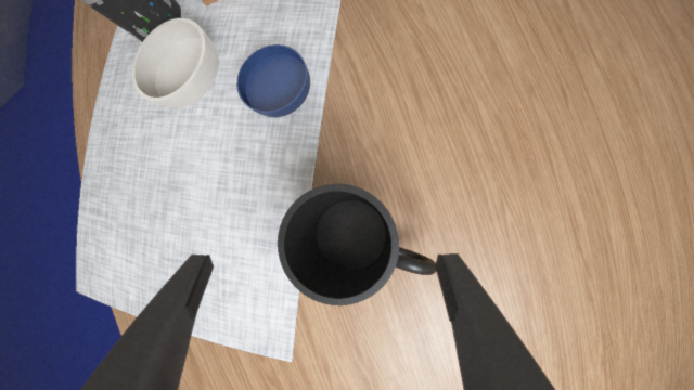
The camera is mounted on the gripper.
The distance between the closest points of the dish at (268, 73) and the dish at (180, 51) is 3.7 cm.
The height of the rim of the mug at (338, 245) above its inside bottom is 9.4 cm.
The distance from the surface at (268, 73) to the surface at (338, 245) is 18.6 cm.
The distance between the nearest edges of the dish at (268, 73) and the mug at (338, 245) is 9.2 cm.
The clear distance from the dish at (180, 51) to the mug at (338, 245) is 17.4 cm.
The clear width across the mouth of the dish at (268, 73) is 6.8 cm.
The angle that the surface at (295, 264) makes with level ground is 89 deg.
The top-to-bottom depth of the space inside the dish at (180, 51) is 3.7 cm.
